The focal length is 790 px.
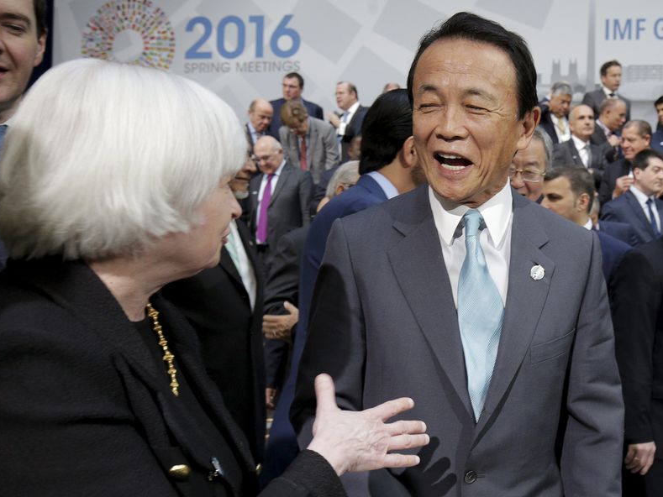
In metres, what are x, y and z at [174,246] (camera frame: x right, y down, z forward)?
(-0.27, 0.00, 1.38)

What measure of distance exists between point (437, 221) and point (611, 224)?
3471mm

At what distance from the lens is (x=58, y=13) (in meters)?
13.6

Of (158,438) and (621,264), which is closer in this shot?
(158,438)

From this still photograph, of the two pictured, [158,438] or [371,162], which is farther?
[371,162]

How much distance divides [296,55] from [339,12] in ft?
3.06

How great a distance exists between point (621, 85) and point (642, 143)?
9.27 feet

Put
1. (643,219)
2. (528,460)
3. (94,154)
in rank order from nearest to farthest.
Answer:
(94,154) < (528,460) < (643,219)

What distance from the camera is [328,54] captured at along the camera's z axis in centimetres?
1227

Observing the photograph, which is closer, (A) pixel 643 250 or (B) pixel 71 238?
(B) pixel 71 238

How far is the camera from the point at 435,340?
1642 mm

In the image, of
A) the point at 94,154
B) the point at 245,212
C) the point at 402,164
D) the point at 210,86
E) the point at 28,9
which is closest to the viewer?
the point at 94,154

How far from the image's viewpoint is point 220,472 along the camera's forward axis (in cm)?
141

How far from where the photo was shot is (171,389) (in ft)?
4.90

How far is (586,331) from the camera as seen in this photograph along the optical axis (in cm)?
170

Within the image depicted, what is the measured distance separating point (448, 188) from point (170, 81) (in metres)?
0.64

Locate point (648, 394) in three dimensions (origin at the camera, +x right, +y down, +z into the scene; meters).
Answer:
(1.20, 0.56, 3.02)

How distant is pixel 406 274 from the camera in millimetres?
1704

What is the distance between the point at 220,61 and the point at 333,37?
6.21ft

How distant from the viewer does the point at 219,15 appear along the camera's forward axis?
12771mm

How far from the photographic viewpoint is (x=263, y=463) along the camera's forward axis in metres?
2.45

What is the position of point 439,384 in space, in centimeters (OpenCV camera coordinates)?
(22, 28, 164)

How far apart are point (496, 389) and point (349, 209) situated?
3.22ft
